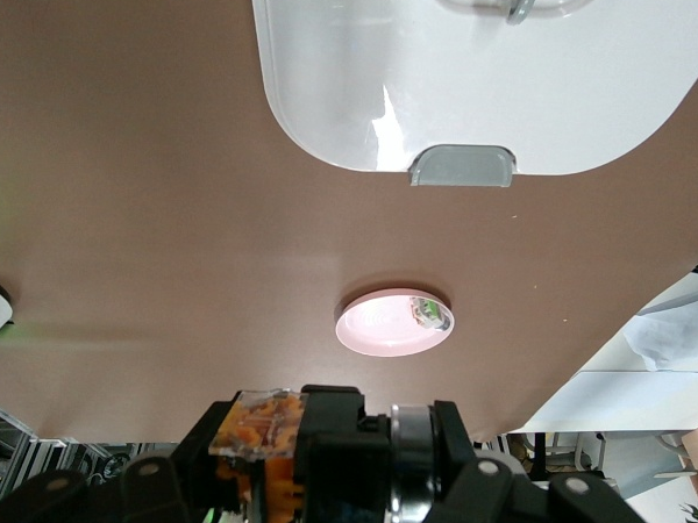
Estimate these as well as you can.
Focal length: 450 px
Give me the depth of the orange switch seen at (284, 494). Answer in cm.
12.0 cm
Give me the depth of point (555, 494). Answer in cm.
10.0 cm
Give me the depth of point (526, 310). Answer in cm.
70.1 cm
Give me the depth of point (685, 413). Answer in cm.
114.4 cm
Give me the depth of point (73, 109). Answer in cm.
40.7 cm
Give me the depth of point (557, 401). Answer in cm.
102.7 cm
